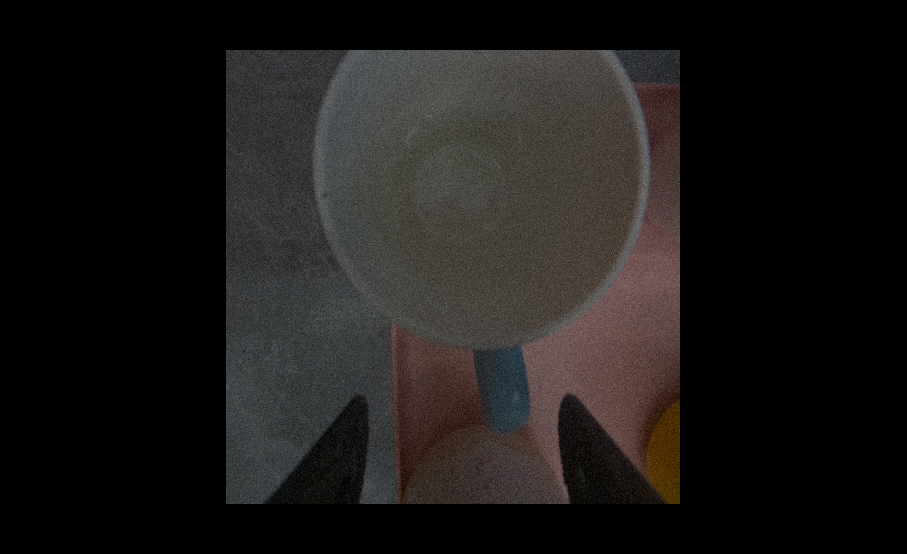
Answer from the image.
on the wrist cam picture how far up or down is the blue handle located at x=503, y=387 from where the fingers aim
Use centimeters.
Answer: 1.1cm up.
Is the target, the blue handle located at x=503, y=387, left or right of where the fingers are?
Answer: Right.
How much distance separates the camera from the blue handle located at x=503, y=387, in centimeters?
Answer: 9.0cm.
